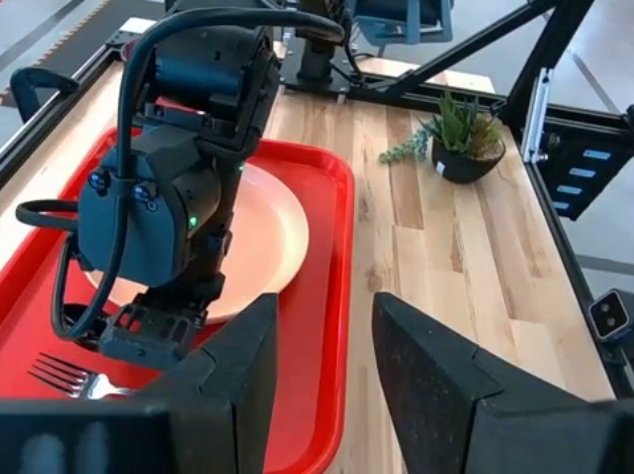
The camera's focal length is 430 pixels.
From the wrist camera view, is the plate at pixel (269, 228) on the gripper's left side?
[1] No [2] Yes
[2]
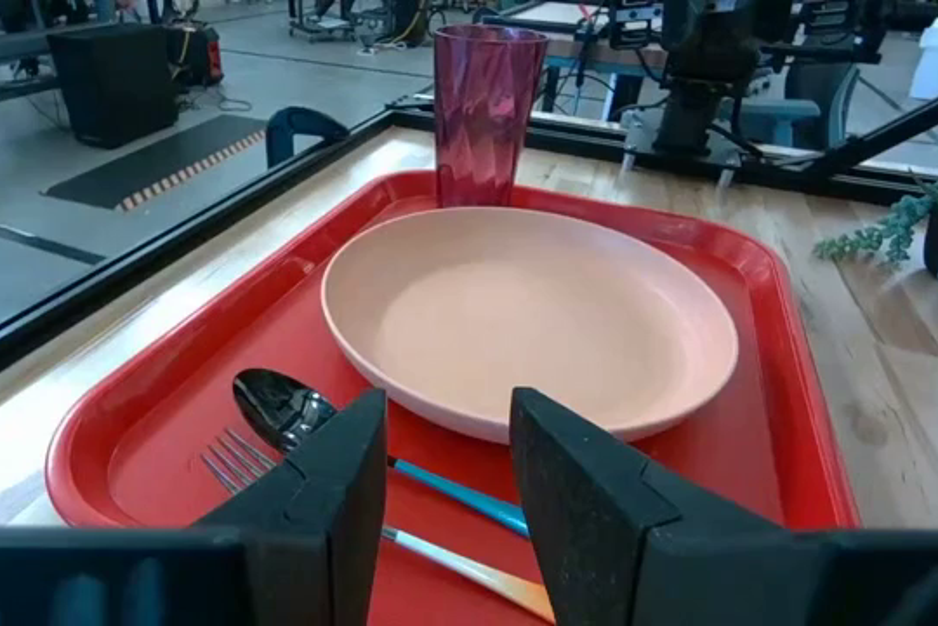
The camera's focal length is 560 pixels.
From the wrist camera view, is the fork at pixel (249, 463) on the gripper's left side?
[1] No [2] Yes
[2]
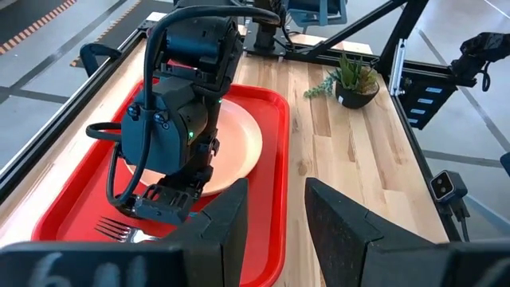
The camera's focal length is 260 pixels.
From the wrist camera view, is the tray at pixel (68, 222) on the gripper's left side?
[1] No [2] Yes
[2]
